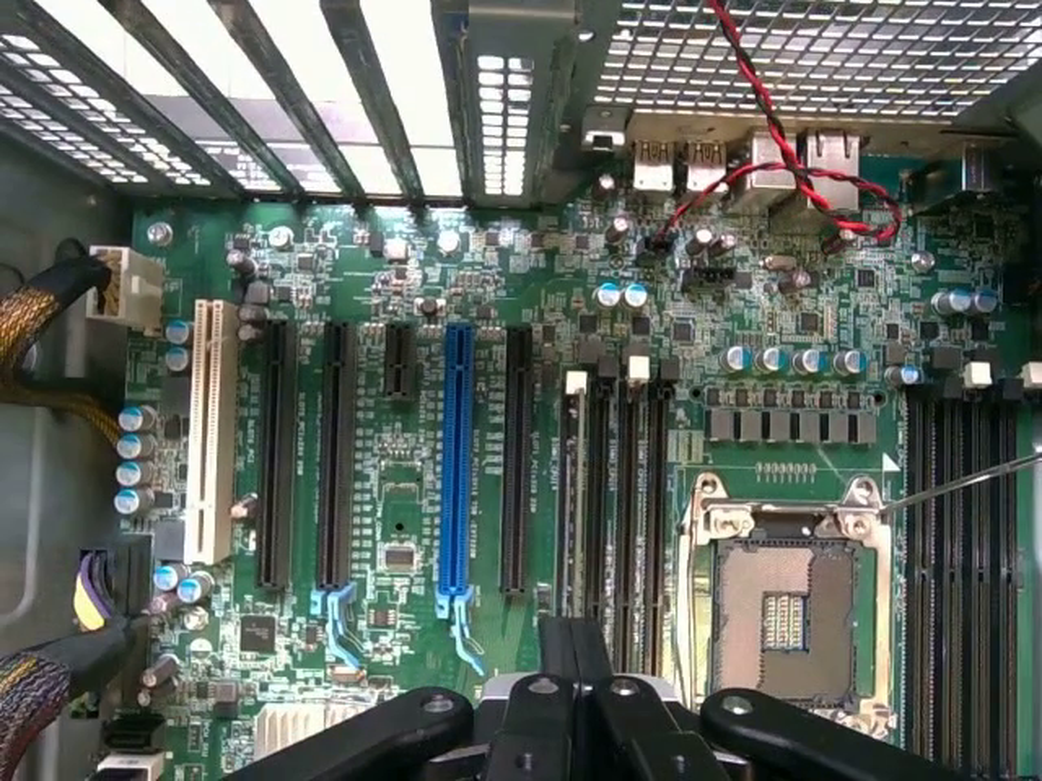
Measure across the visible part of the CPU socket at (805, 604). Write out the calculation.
Real span ≈ 6.5 cm
Opposite edges: (712, 604), (891, 604)
Span in pixels = 891 - 712 = 179 px
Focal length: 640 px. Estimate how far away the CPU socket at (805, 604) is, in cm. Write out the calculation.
Distance = focal length * real span / span in pixels = 640 * 6.5 / 179 = 23.2 cm
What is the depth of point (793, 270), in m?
0.22
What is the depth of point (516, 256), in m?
0.23
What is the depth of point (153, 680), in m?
0.20
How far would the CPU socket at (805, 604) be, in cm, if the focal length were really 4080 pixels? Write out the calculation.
Distance = focal length * real span / span in pixels = 4080 * 6.5 / 179 = 148.2 cm
